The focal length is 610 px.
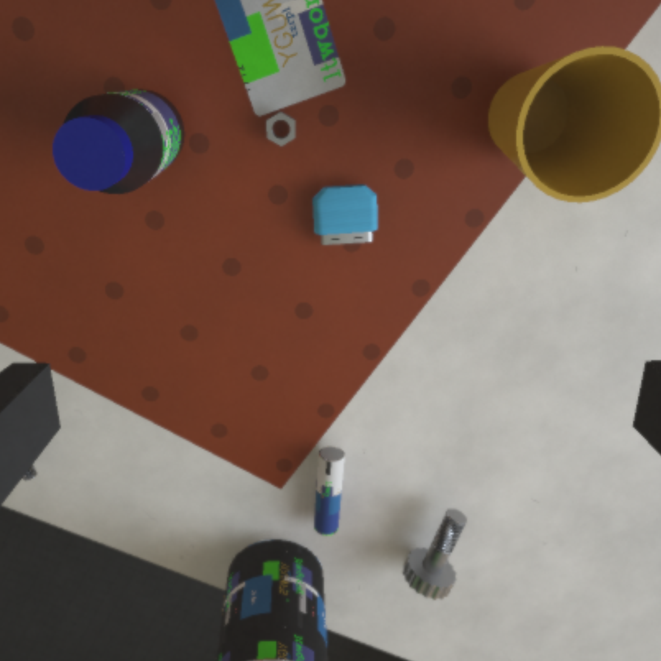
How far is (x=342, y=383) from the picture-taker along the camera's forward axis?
1.364 feet

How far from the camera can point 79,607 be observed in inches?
55.24

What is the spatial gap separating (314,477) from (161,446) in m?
0.112

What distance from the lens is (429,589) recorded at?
44.4 cm

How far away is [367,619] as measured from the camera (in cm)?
50.5

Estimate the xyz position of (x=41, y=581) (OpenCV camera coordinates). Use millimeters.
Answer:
(-652, 566, 1366)

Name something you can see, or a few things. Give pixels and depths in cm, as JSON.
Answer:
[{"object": "nut", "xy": [278, 138], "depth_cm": 34.1}, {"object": "card", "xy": [273, 15], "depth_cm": 32.3}, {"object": "can", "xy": [272, 645], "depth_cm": 37.8}, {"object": "plug", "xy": [344, 214], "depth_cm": 35.9}, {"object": "bottle", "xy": [119, 140], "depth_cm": 24.9}, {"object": "battery", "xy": [329, 490], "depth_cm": 42.9}]

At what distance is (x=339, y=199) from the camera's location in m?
0.355

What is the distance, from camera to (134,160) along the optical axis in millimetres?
267

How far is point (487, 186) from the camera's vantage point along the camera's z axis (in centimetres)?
36.7

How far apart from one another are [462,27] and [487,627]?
17.91 inches

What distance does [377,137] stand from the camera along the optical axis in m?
0.352

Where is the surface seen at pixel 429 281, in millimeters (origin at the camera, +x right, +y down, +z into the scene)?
(63, -31, 389)
